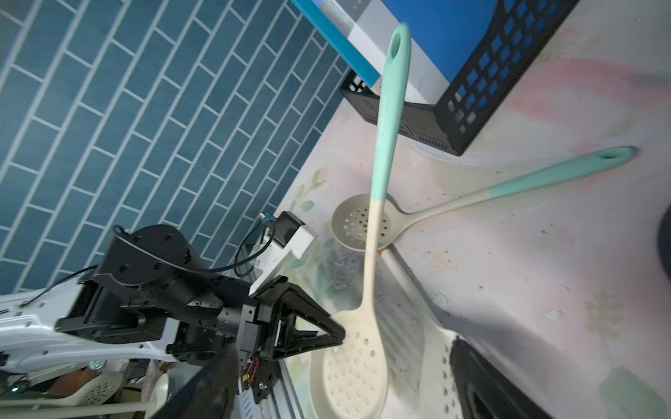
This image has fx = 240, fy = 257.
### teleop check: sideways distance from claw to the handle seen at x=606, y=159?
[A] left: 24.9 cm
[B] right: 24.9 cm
B

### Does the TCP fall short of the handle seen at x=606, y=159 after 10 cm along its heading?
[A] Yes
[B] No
A

